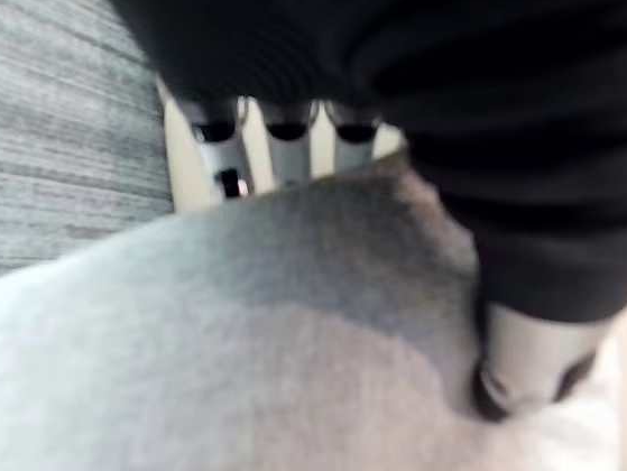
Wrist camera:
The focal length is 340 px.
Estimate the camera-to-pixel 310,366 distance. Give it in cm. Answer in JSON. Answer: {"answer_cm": 8.3}
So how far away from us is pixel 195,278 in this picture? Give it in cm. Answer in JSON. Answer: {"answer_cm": 9.8}
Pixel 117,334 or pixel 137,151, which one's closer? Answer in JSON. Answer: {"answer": "pixel 117,334"}
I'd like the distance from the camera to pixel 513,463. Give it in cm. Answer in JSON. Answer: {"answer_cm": 8.0}
